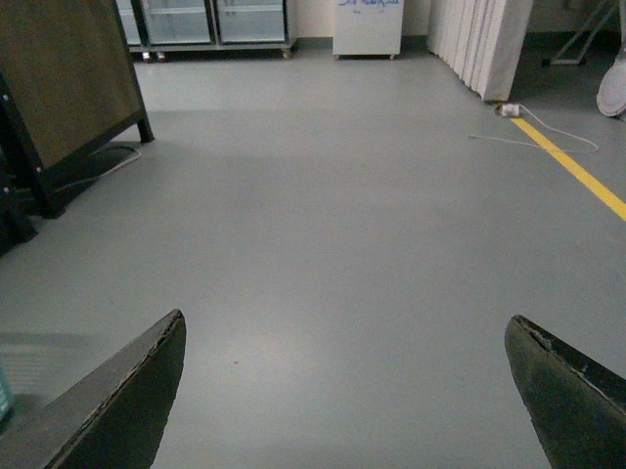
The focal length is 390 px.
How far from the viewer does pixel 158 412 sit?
0.09m

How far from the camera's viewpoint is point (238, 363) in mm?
741

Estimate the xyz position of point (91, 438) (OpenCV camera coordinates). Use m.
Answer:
(-0.037, 0.033, 0.064)

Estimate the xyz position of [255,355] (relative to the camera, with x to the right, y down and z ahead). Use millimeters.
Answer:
(-112, 227, 759)

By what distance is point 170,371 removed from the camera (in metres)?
0.09

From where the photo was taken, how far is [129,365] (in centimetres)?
7.6

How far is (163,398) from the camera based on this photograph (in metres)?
0.09

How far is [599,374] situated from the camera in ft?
0.25

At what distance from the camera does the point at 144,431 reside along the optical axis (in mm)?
80

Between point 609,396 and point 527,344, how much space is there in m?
0.02

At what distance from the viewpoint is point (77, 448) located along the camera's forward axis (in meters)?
0.06

